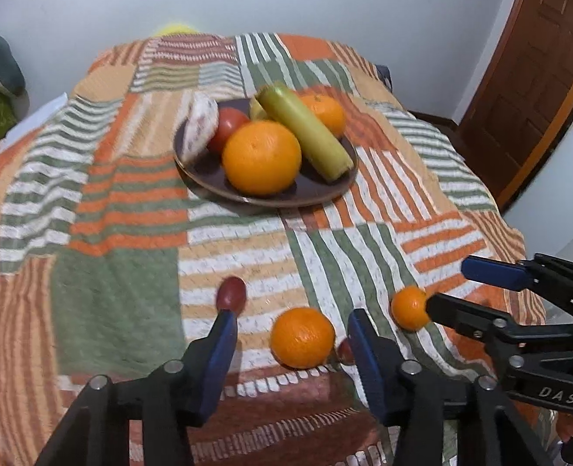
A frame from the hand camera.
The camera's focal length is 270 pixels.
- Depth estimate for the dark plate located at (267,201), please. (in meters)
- 0.210 m
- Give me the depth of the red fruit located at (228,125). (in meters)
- 0.229 m
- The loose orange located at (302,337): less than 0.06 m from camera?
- no
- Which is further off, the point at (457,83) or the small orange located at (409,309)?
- the point at (457,83)
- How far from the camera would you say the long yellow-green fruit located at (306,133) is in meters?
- 0.230 m
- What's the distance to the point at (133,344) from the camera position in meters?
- 0.134 m
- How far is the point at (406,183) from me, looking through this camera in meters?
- 0.290 m
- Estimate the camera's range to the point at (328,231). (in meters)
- 0.223 m
